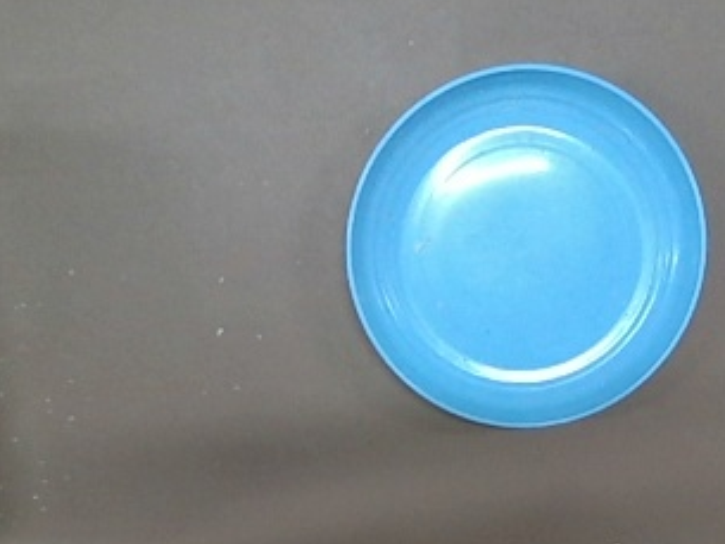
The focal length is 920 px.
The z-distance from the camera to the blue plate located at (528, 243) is 52.0 cm.
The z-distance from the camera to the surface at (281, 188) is 53.4 cm.
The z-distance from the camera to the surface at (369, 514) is 54.1 cm.
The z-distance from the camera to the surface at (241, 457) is 54.3 cm.
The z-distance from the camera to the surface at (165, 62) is 53.4 cm.
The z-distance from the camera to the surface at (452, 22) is 52.6 cm.
